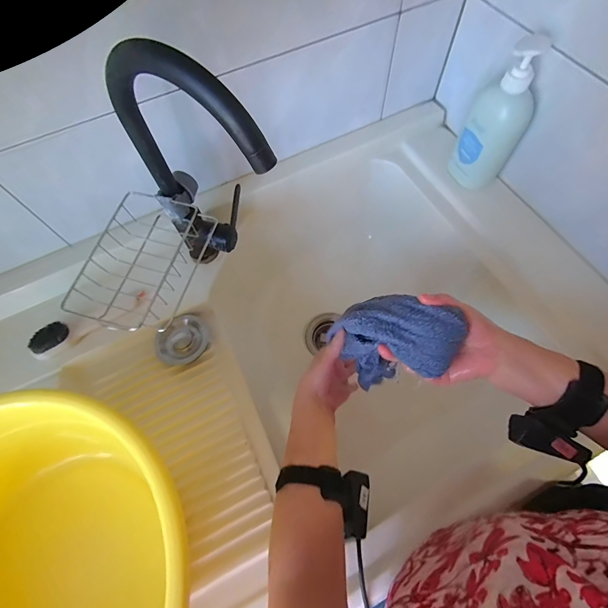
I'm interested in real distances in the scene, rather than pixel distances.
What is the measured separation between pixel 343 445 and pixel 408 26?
67.4cm

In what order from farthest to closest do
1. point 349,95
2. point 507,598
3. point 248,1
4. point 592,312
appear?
point 349,95 → point 592,312 → point 248,1 → point 507,598

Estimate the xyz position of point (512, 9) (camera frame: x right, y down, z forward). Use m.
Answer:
(0.292, -0.412, 0.473)

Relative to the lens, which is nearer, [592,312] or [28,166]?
[28,166]

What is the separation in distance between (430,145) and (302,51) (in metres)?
0.302

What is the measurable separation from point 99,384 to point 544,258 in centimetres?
73.6

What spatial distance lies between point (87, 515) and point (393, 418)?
1.672ft

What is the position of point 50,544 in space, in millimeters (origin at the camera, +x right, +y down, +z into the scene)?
(-363, 345, 485)

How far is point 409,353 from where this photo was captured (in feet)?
1.142

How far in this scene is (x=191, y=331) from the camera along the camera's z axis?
529 millimetres

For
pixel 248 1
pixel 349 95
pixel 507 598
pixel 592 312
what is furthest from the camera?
pixel 349 95

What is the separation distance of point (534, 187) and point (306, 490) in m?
0.581

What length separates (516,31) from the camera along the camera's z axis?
1.595 ft

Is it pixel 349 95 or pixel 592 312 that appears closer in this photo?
pixel 592 312

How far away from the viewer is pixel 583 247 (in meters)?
0.536

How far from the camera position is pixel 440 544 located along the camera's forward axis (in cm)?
34.0

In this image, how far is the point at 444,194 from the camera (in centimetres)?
61.0

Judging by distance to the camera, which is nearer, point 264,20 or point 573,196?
point 264,20

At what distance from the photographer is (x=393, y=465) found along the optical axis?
547 mm

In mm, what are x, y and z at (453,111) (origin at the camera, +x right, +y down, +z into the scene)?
(287, -371, 650)

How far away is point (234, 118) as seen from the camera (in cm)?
26.8

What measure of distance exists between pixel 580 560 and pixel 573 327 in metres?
0.380

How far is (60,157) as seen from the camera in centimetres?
44.4
